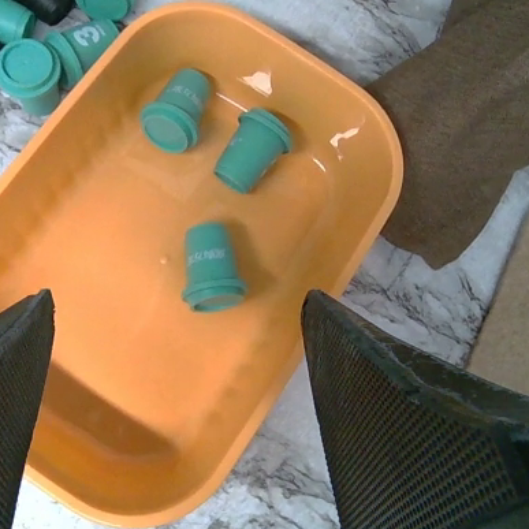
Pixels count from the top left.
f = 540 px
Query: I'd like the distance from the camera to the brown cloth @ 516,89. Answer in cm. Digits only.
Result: 24.8
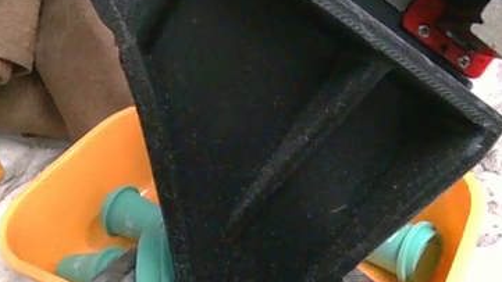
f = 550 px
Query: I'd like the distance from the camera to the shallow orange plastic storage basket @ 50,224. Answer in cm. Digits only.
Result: 33.7
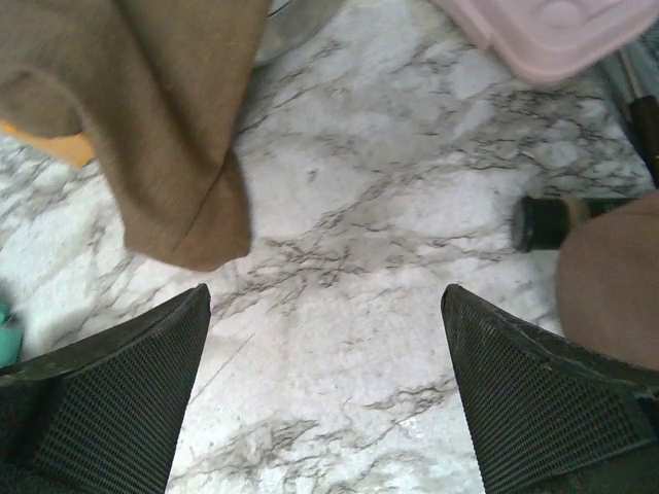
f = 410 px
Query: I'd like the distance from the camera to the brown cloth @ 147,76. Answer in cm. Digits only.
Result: 28.3
